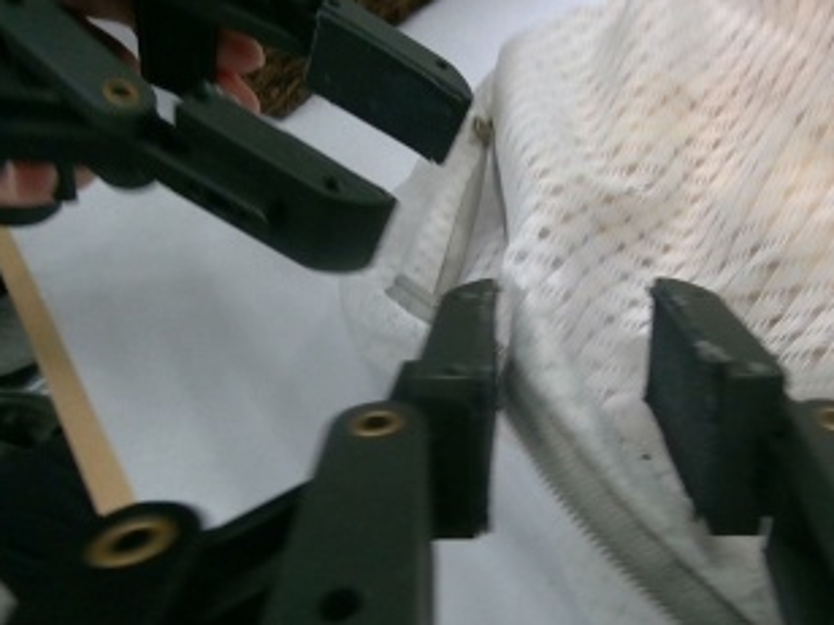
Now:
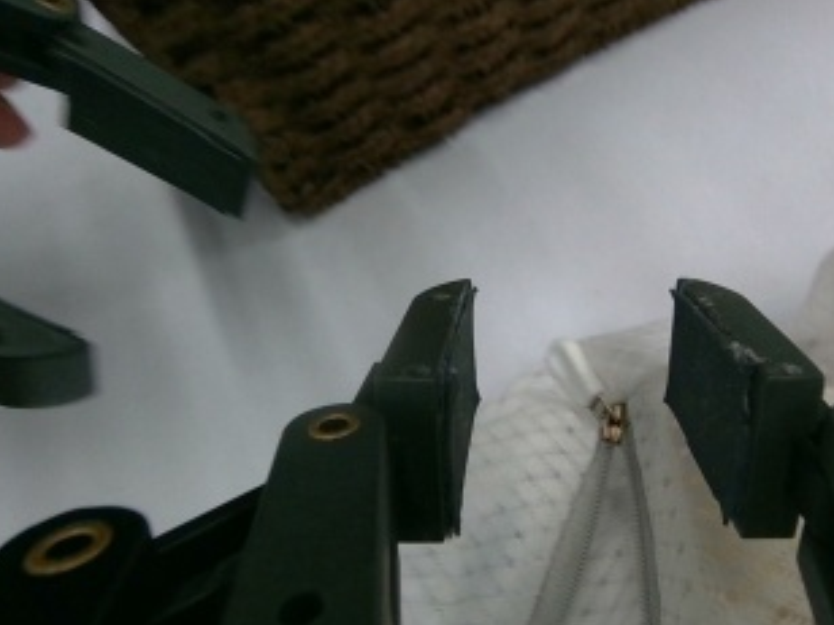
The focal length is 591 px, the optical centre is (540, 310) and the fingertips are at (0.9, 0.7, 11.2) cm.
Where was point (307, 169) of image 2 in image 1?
[273, 74]
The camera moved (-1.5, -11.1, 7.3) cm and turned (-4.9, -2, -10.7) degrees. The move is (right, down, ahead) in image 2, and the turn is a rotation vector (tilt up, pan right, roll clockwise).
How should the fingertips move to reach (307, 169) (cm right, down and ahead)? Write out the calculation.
Match in image 1: (273, 74)
Lens distortion: small
Corrected for the turn = (273, 74) rotated by (4.9, 2, 10.7) degrees = (341, -28)
Disparity in y = -28 - 169 = -197 px
Pixels from centre = -28 - 310 = -338 px
Depth = (focal length * move down - pixels from centre * move ahead) / disparity = (591 * (-11.1) - (-338) * 7.3) / (-197) = (-6560.1 - (-2467.4)) / (-197) = -4092.7 / (-197) = 20.8 cm
Right of the camera = (x - centre x) * depth / focal length = (307 - 540) * 20.8 / 591 = -8.2 cm
Down from the camera = (y - centre y) * depth / focal length = (169 - 310) * 20.8 / 591 = -5.0 cm
From the fingertips = (right, down, depth) - fingertips = (-8.2, -5.0, 20.8) - (0.9, 0.7, 11.2) = (-9.1, -5.7, 9.6) cm
Between the fingers? no
